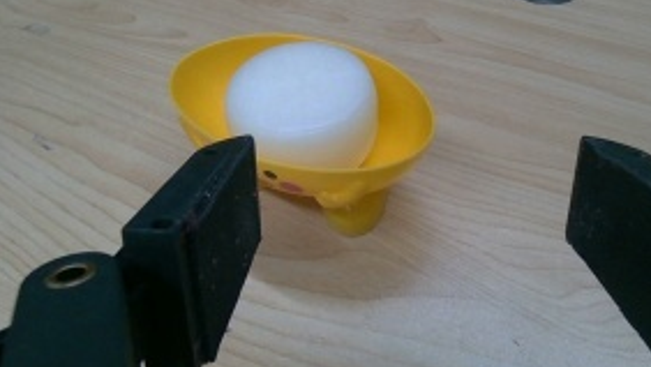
Q: What's the depth of the surface at (529, 340) in this frame, in centimeters? No need to be exact.
A: ~20 centimetres
Q: Along the viewing direction, how far away is the yellow bowl at (402, 123), in centimeters? No need to be exact.
A: ~22 centimetres
Q: From this vantage point, how far off is the table at (624, 84), in centimeters? No need to be exact.
A: ~27 centimetres
Q: Of the surface at (201, 81) and the surface at (174, 38), which one is farther from the camera?
A: the surface at (174, 38)
